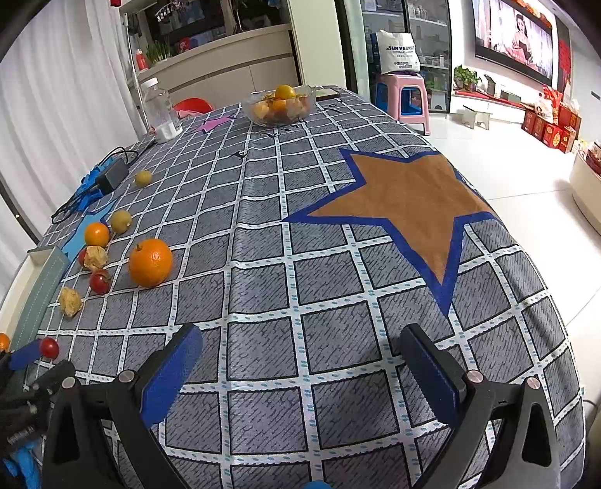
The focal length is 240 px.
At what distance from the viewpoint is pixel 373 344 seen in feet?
0.362

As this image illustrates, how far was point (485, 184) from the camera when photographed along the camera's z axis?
1.025 m

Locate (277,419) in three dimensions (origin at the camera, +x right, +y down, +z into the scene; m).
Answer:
(-0.011, 0.082, 0.091)

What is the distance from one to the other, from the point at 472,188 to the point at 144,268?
0.275 metres

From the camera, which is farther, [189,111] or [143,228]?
[189,111]

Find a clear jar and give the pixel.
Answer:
[162,111]

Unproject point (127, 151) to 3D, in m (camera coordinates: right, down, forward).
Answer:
(-0.432, -0.238, 0.453)

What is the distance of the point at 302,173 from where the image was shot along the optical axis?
0.230 m

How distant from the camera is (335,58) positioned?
1123 mm

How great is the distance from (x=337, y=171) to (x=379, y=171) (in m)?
0.041

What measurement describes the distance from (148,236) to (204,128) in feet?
1.115

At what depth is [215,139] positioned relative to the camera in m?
0.362

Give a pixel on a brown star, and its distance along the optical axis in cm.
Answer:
(407,201), 17.4 cm

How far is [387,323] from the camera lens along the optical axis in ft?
0.381

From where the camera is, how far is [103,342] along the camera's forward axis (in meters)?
0.129

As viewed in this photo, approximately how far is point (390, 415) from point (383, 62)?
175.7 centimetres

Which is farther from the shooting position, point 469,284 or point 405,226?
point 405,226

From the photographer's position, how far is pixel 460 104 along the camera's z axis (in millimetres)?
1606

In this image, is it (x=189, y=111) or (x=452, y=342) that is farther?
(x=189, y=111)
